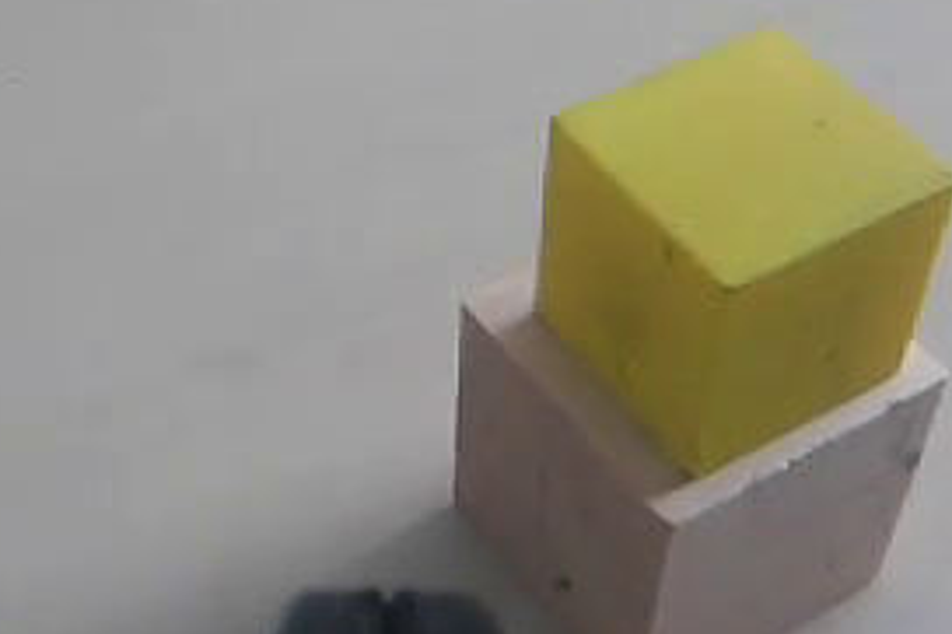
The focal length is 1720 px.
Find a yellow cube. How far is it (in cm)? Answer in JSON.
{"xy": [747, 218], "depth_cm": 33.4}
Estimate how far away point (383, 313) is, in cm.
51.0
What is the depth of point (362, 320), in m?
0.51
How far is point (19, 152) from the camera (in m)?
0.56
